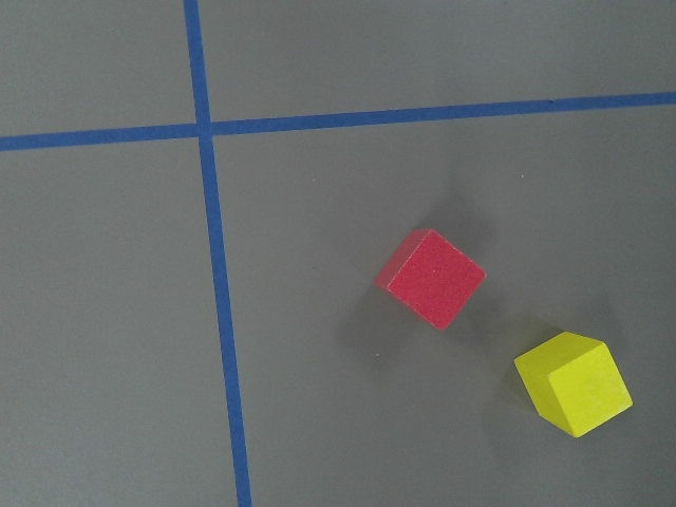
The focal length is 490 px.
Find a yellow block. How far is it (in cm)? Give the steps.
Position in the image: (576, 388)
Edges: (551, 338), (595, 425)
Size in the image = sqrt((595 - 551)**2 + (425 - 338)**2) = 97 px
Actual size ~ 7.0 cm
Distance from the camera = focal length * actual size / size in the image = 490 * 7.0 / 97 = 35.4 cm
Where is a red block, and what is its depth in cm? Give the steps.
Position in the image: (428, 274)
Edges: (409, 305), (453, 246)
Size in the image = sqrt((453 - 409)**2 + (305 - 246)**2) = 74 px
Actual size ~ 4.9 cm
Distance from the camera = focal length * actual size / size in the image = 490 * 4.9 / 74 = 32.4 cm
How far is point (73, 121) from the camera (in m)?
0.342
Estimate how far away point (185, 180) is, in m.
0.352
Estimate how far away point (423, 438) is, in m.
0.380
